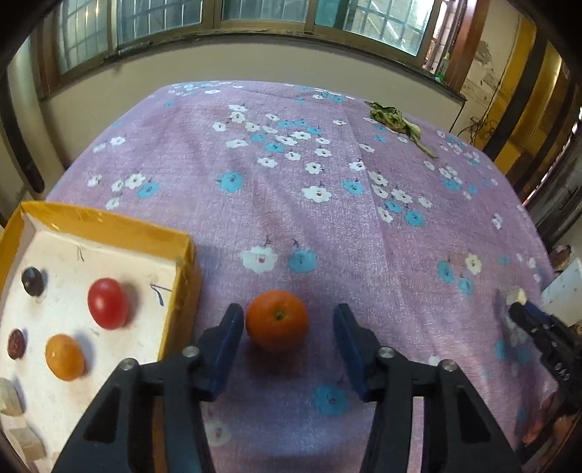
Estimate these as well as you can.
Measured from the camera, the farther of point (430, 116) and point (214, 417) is point (430, 116).
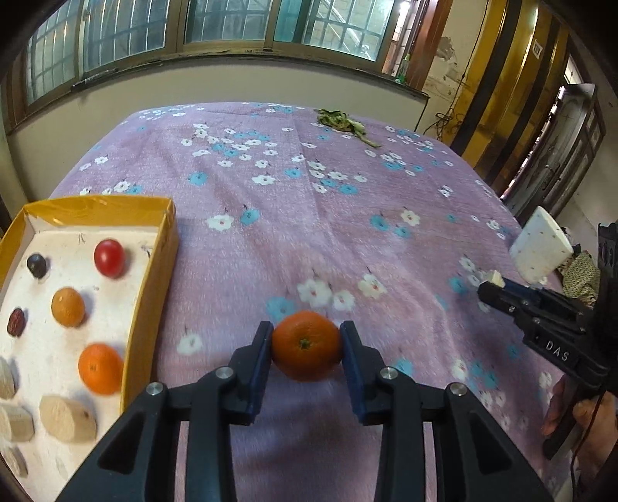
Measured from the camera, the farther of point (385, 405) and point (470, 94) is point (470, 94).
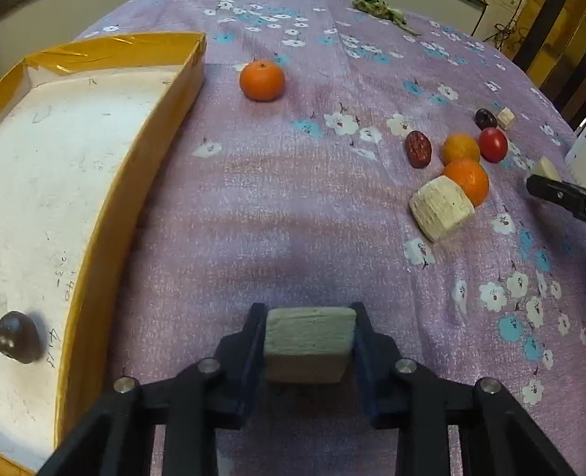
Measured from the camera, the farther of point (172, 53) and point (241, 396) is point (172, 53).
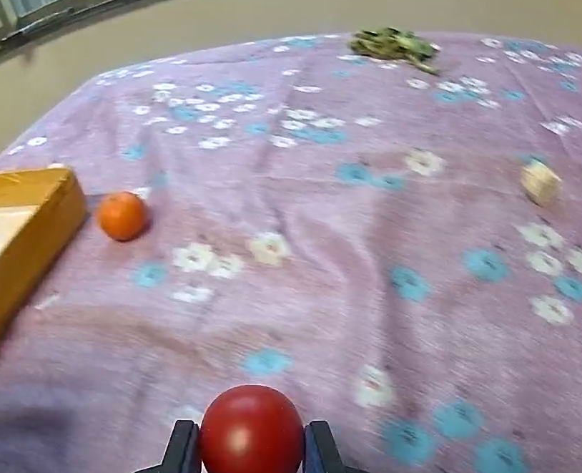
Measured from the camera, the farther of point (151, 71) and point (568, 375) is point (151, 71).
